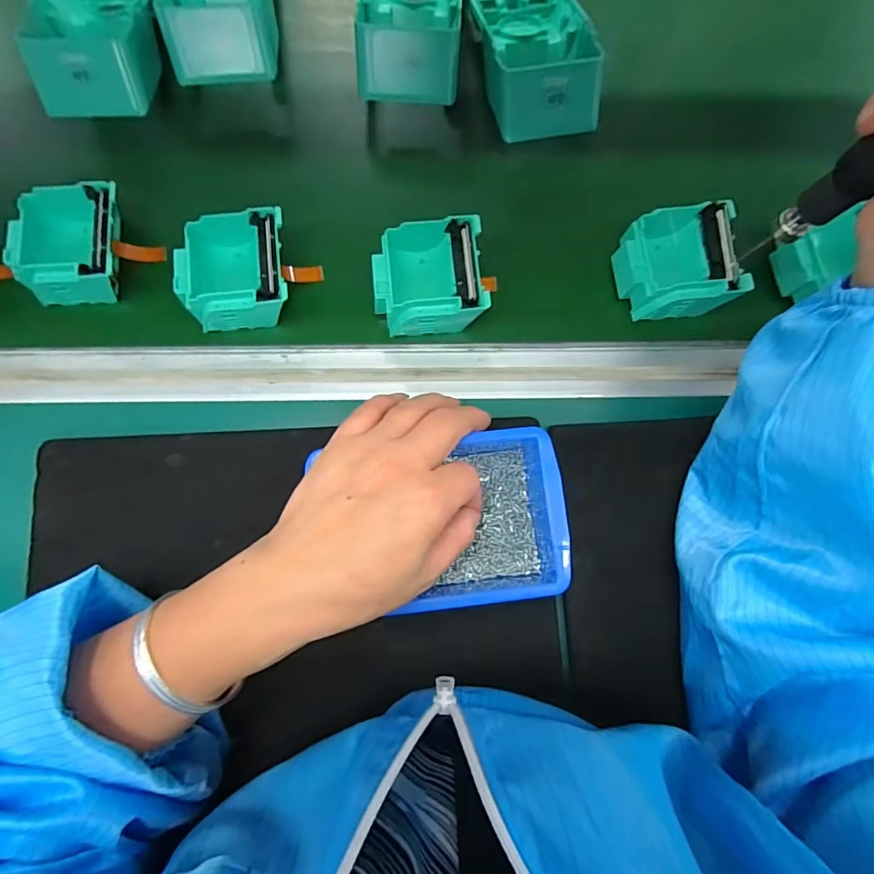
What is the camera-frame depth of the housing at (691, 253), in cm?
35.6
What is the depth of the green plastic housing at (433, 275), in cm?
35.1
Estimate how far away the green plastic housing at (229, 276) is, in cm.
34.8
